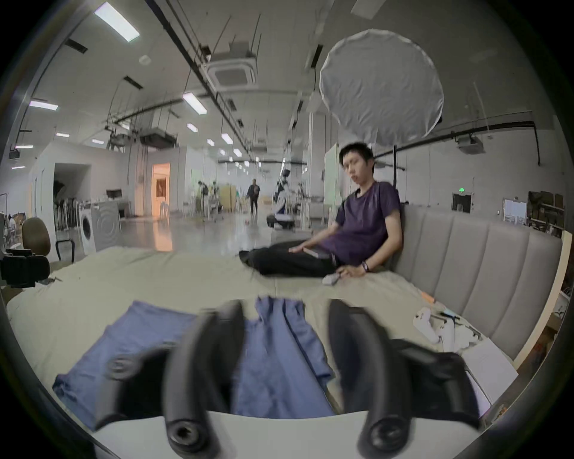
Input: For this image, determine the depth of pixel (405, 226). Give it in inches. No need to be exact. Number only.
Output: 28
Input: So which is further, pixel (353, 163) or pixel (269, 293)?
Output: pixel (353, 163)
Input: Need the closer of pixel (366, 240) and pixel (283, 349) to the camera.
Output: pixel (283, 349)
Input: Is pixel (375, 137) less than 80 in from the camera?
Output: yes
